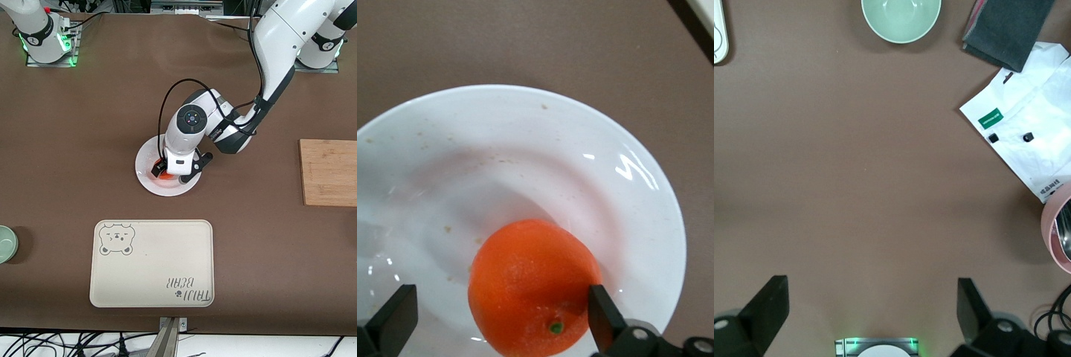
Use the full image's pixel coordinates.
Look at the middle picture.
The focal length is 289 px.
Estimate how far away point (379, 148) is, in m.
0.153
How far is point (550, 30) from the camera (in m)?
0.163
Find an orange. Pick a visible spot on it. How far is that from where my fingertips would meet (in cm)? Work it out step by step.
Where the fingertips would meet: pixel (502, 290), depth ≈ 16.4 cm
Orange: pixel (533, 287), depth ≈ 13.5 cm
Ahead = object depth − fingertip depth = 13.5 − 16.4 = -2.9 cm
Right of the fingertips ≈ 1.6 cm
Down from the fingertips ≈ -1.3 cm
Distance = √(ahead² + right² + down²) = √((-2.9)² + 1.6² + (-1.3)²) = 3.6 cm
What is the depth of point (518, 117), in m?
0.148
